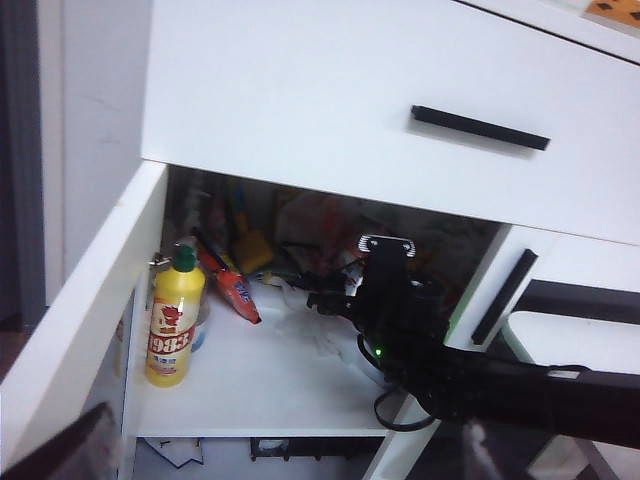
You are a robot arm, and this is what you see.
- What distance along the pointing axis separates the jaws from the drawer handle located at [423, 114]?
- About 346 millimeters.
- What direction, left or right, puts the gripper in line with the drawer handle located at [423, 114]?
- Right.
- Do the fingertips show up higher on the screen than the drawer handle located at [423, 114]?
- No.
